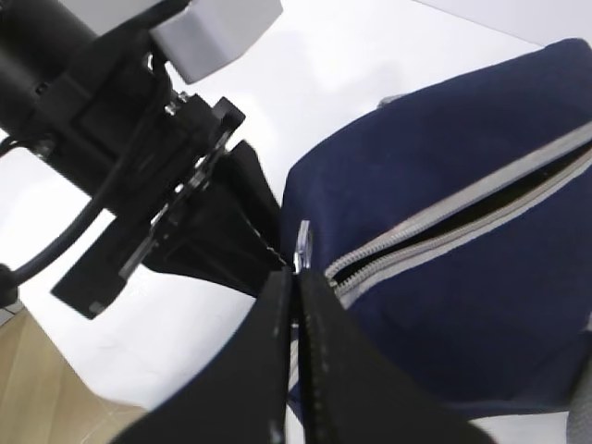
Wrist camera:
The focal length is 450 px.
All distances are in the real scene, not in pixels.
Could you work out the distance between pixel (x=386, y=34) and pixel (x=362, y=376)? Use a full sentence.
A straight line from pixel (x=386, y=34) to pixel (x=362, y=376) would be 608 mm long.

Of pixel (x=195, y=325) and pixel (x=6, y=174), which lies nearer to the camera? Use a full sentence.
When pixel (x=195, y=325) and pixel (x=6, y=174) are compared by distance to the camera, the closer is pixel (x=195, y=325).

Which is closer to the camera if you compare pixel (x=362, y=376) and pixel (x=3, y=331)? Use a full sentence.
Between pixel (x=362, y=376) and pixel (x=3, y=331), the one more in the foreground is pixel (x=362, y=376).

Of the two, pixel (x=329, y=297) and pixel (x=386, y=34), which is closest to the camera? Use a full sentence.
Between pixel (x=329, y=297) and pixel (x=386, y=34), the one more in the foreground is pixel (x=329, y=297).

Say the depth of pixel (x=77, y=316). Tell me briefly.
Measured from the camera, pixel (x=77, y=316) is 441 mm away.

